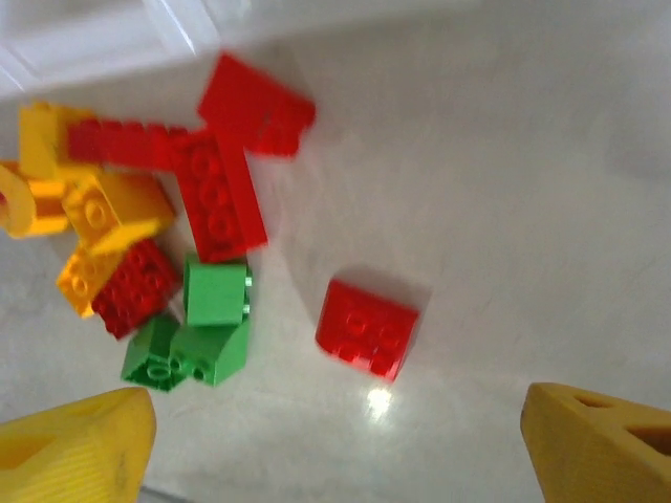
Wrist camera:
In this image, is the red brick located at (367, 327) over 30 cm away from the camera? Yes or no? No.
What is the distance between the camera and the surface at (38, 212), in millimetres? About 247 mm.
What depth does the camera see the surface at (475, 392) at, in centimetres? About 19.4 cm.
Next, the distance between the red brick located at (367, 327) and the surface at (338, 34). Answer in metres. About 0.136 m.
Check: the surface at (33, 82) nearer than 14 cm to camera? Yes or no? No.
